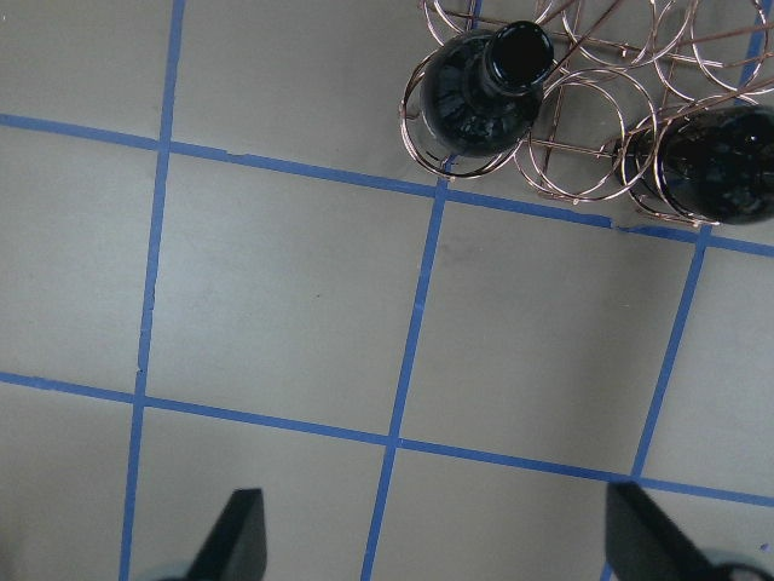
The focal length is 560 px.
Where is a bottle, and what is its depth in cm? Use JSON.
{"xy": [496, 115], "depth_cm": 30.3}
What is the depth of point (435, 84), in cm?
31.7
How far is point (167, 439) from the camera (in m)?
0.537
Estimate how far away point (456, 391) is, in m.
0.523
